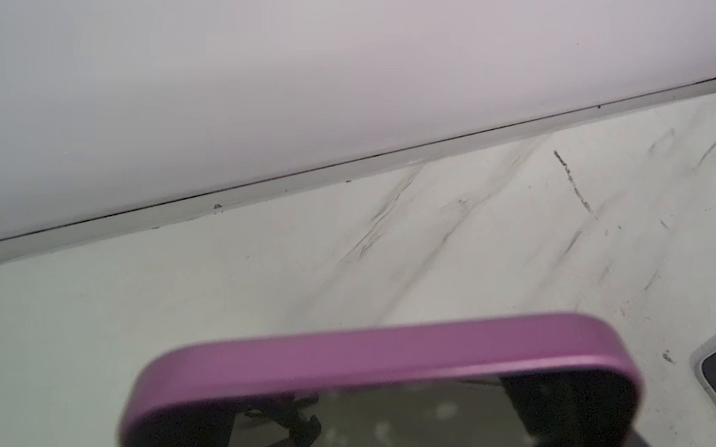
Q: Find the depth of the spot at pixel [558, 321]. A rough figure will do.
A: Looking through the camera, the spot at pixel [558, 321] is about 6 centimetres away.
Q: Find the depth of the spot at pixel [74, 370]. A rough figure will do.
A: Looking through the camera, the spot at pixel [74, 370] is about 38 centimetres away.
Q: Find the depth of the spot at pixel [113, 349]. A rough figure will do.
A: Looking through the camera, the spot at pixel [113, 349] is about 38 centimetres away.
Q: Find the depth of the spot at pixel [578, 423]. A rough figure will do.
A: Looking through the camera, the spot at pixel [578, 423] is about 7 centimetres away.
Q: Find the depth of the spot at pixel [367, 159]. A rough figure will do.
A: Looking through the camera, the spot at pixel [367, 159] is about 47 centimetres away.
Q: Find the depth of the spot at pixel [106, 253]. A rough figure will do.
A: Looking through the camera, the spot at pixel [106, 253] is about 42 centimetres away.
